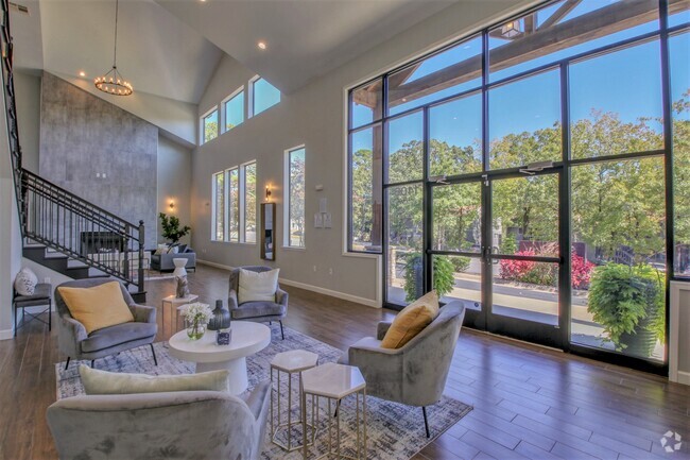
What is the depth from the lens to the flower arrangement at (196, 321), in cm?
293.0
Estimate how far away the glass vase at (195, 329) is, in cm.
293.4
